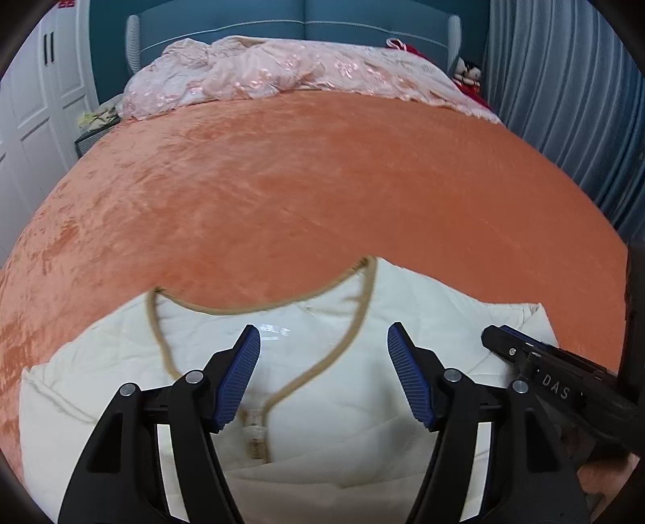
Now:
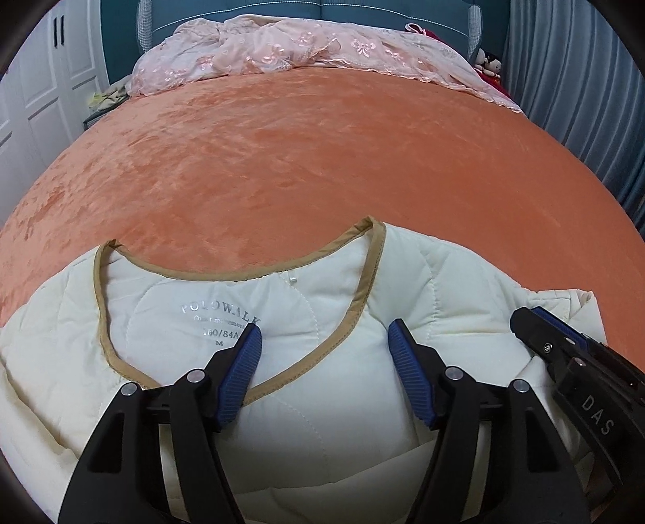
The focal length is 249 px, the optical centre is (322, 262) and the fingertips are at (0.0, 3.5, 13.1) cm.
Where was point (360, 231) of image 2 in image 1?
[356, 270]
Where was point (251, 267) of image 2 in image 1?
[277, 302]
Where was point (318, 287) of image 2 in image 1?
[326, 312]
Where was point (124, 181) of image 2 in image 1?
[145, 224]
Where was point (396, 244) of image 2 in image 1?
[387, 274]
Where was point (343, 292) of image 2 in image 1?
[345, 314]
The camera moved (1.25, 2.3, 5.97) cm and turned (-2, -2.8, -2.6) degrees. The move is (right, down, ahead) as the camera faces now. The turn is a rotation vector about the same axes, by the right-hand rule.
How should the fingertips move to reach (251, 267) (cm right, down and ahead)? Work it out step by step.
Match in image 1: (277, 302)
Lens distortion: small
With the camera's turn undone = (277, 302) rotated by (2, 2.8, 2.6) degrees = (288, 291)
Disparity in x = 288 − 251 = 37 px
Pixels from centre = 288 − 322 = -34 px
Depth = (focal length × move right − pixels from centre × move ahead) ÷ disparity = (249 × 1.25 − (-34) × 5.97) ÷ 37 = (311.25 − (-202.98)) ÷ 37 = 514.23 ÷ 37 = 13.9 cm
Right of the camera = (x − centre x) × depth ÷ focal length = (251 − 322) × 13.9 ÷ 249 = -4.0 cm
Down from the camera = (y − centre y) × depth ÷ focal length = (267 − 262) × 13.9 ÷ 249 = 0.3 cm
From the fingertips = (right, down, depth) − fingertips = (-4.0, 0.3, 13.9) − (0.0, 3.5, 13.1) = (-4.0, -3.2, 0.8) cm
Between the fingers? no
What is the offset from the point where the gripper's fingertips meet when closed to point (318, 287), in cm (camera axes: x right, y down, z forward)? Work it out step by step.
Match in image 1: (326, 312)
Lens distortion: small
With the camera's turn undone = (326, 312) rotated by (2, 2.8, 2.6) degrees = (336, 304)
Disparity in x = 336 − 318 = 18 px
Pixels from centre = 336 − 322 = 14 px
Depth = (focal length × move right − pixels from centre × move ahead) ÷ disparity = (249 × 1.25 − 14 × 5.97) ÷ 18 = (311.25 − 83.58) ÷ 18 = 227.67 ÷ 18 = 12.6 cm
Right of the camera = (x − centre x) × depth ÷ focal length = (318 − 322) × 12.6 ÷ 249 = -0.2 cm
Down from the camera = (y − centre y) × depth ÷ focal length = (287 − 262) × 12.6 ÷ 249 = 1.3 cm
From the fingertips = (right, down, depth) − fingertips = (-0.2, 1.3, 12.6) − (0.0, 3.5, 13.1) = (-0.2, -2.2, -0.5) cm
Between the fingers? no
